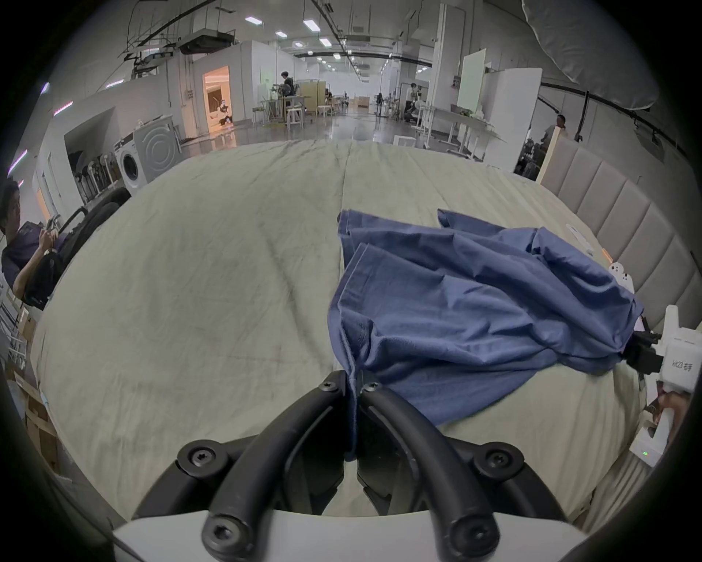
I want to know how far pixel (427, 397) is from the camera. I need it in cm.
14.3
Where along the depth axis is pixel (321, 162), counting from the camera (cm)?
50.7
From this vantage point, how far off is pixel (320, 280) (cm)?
23.0
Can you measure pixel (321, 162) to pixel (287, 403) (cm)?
56.0
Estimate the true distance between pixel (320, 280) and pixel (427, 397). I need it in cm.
16.0
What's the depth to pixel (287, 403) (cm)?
14.4
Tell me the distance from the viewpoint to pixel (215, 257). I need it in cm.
24.6
